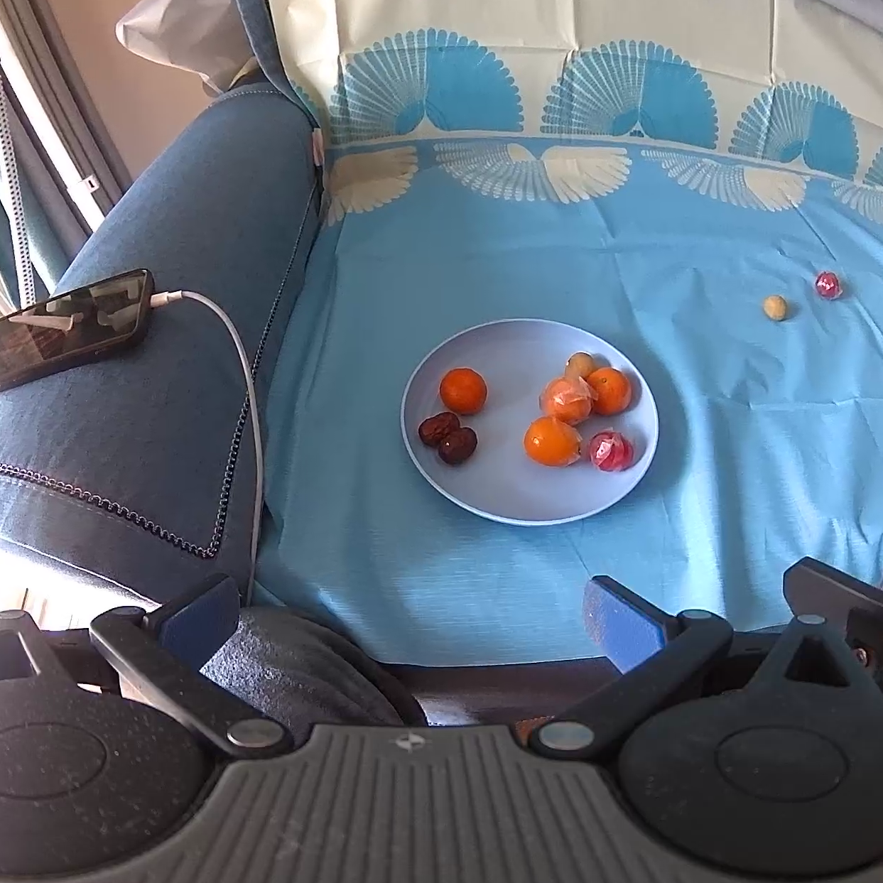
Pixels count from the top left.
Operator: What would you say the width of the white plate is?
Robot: Somewhere near 7.7 inches.
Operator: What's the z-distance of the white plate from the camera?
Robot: Approximately 17.2 inches.
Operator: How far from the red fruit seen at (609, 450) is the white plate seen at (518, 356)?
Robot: About 4.8 inches apart.
